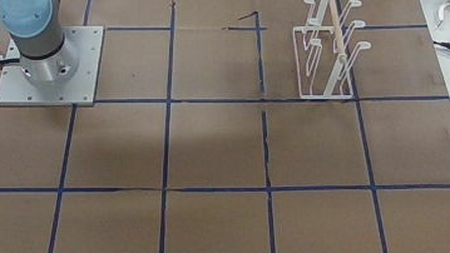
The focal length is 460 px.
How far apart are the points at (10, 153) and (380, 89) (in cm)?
93.2
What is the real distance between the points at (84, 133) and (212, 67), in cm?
37.2
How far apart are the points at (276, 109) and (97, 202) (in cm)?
48.7
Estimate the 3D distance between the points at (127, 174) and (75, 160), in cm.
13.0
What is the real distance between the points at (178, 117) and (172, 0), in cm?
39.6
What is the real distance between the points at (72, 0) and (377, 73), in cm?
88.7
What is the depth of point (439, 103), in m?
1.172
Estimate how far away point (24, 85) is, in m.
1.188
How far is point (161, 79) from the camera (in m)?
1.214
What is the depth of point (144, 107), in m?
1.172
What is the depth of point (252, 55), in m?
1.252
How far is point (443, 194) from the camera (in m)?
1.048
